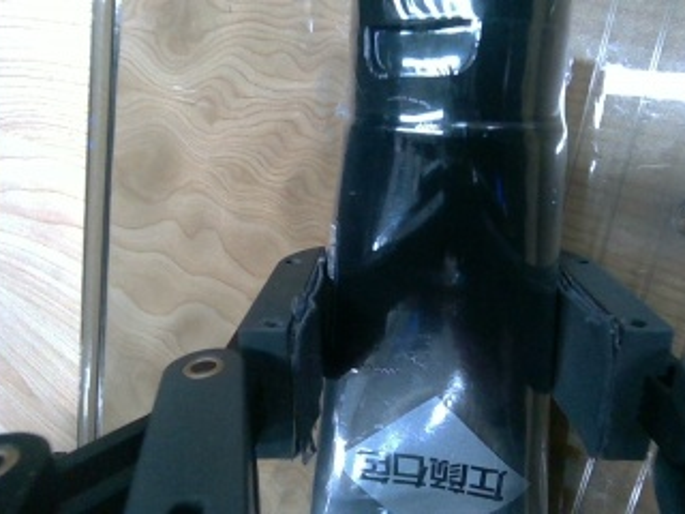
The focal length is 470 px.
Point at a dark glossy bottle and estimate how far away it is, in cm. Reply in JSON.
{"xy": [444, 255], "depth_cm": 7.7}
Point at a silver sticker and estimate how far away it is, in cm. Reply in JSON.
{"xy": [424, 465], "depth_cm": 7.8}
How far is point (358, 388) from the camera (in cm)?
8.2
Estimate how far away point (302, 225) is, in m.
0.144
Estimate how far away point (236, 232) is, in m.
0.159
